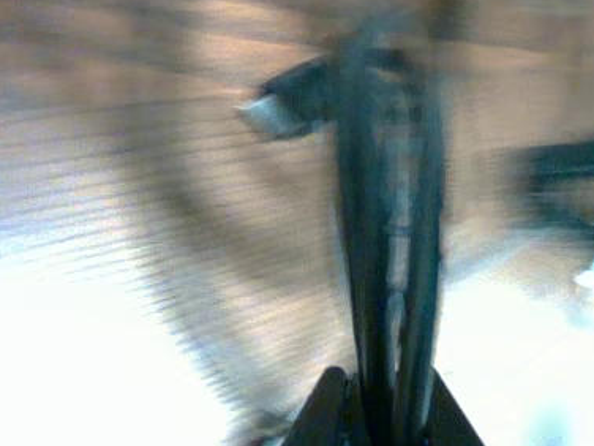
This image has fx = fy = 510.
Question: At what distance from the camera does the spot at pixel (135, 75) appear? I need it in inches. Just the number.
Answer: 7.5

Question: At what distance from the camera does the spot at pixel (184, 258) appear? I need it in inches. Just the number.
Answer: 8.2

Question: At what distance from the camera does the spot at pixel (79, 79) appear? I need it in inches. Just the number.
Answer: 7.2

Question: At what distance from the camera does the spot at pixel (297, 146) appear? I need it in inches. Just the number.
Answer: 9.1

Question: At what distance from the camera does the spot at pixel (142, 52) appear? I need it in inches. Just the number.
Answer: 7.5

